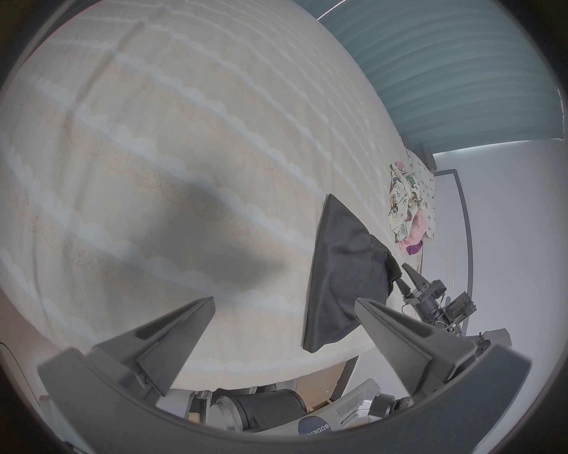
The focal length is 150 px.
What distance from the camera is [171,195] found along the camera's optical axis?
101mm

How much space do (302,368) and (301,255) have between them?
0.17 m

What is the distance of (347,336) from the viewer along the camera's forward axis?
245mm

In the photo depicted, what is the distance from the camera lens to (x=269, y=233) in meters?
0.15

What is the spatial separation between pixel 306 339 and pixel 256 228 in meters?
0.15

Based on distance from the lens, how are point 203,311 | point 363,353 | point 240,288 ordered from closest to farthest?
point 203,311 < point 240,288 < point 363,353

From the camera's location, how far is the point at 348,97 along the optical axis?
335 millimetres

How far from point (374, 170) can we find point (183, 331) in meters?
0.48

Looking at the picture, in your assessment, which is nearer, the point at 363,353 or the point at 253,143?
the point at 253,143

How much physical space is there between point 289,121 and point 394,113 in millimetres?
1659

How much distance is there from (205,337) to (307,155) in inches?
9.38

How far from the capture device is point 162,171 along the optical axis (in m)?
0.10

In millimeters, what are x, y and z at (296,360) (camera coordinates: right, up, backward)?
(17, -177, -164)

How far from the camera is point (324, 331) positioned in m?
0.19

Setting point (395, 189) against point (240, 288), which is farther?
point (395, 189)

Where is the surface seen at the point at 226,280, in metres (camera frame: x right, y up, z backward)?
(-0.049, -0.045, -0.124)

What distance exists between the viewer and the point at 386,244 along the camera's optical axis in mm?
397

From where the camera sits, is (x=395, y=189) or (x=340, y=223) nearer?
(x=340, y=223)

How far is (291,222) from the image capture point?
0.576 ft

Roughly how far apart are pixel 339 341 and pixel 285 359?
132mm

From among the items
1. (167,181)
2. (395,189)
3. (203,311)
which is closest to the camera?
(203,311)

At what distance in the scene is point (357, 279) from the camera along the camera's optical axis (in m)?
0.25

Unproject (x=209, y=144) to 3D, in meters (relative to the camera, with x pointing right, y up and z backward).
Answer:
(-0.067, 0.075, -0.120)
